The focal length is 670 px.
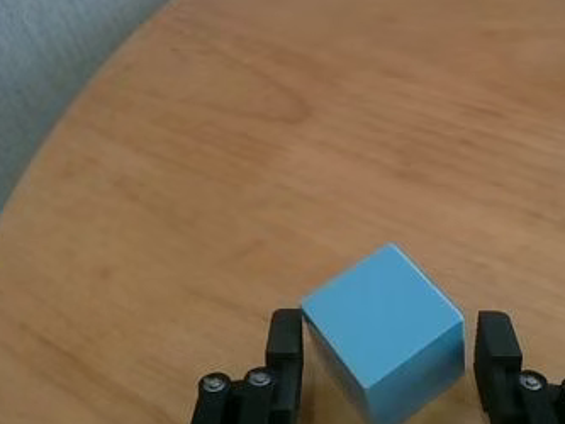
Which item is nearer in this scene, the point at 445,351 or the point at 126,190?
the point at 445,351

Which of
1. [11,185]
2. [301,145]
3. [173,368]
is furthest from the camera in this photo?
[11,185]

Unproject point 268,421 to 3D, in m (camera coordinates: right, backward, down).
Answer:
(-0.002, -0.141, 0.043)

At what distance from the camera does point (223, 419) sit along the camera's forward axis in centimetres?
14.5

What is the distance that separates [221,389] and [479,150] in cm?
12.8

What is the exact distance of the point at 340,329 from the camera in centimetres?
16.0

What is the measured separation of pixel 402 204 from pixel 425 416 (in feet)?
0.24

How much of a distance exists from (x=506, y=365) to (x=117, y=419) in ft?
0.35

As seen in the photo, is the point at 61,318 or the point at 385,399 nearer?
the point at 385,399

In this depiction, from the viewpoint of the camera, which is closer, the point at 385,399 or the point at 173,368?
the point at 385,399

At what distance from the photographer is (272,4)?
1.025ft

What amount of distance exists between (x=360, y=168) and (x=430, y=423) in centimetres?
9.4

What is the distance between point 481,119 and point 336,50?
0.07 m

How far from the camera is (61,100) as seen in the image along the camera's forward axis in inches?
15.11

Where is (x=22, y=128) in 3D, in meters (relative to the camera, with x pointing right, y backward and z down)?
(-0.144, -0.385, -0.048)

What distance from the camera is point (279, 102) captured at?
26.7 cm

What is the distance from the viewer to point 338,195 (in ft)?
0.75

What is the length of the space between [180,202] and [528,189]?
0.397ft

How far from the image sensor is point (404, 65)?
26.5 cm

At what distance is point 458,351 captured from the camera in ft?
0.55

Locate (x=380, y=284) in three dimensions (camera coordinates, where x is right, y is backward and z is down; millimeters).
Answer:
(25, -167, 18)

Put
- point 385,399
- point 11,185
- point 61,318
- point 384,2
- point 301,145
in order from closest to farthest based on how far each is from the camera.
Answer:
point 385,399, point 61,318, point 301,145, point 384,2, point 11,185

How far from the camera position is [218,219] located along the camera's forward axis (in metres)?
0.23
